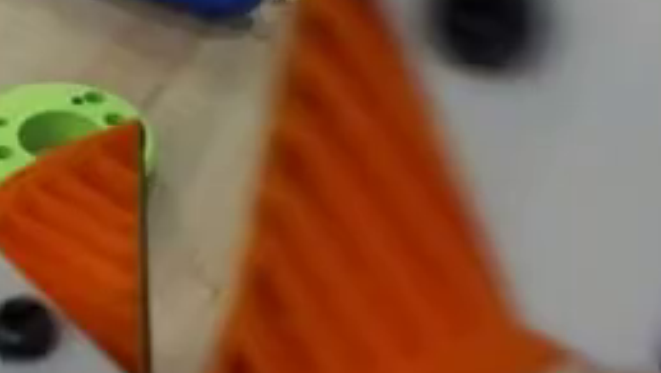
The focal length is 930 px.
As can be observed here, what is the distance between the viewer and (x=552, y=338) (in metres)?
0.109

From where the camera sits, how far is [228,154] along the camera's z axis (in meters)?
0.452

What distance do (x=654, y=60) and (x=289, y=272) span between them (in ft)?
0.178

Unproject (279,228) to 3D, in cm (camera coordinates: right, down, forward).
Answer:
(-0.7, 0.5, 12.2)

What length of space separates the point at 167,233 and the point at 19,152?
7.4 cm

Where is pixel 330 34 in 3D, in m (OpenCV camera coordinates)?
(0.000, -0.017, 0.106)

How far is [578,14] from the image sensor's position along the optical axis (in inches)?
3.53

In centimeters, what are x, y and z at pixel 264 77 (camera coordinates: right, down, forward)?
(-3.6, -5.9, 51.0)

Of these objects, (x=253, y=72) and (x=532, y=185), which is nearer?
(x=532, y=185)

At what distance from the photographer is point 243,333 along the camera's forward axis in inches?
5.28

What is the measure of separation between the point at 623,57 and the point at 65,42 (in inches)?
17.58

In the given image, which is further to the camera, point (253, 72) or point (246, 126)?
point (253, 72)

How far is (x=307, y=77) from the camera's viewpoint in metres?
0.111

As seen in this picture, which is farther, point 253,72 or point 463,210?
point 253,72

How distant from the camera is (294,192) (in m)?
0.118

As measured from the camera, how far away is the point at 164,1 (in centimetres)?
54.9

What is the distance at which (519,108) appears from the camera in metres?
0.097

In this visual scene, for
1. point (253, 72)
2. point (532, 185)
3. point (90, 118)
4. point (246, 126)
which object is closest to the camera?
point (532, 185)

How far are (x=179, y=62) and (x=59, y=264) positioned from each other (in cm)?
39.4

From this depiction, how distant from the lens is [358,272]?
0.396ft

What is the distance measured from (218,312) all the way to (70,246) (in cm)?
25.3

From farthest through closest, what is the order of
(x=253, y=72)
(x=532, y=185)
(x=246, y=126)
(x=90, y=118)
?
(x=253, y=72) > (x=246, y=126) > (x=90, y=118) > (x=532, y=185)
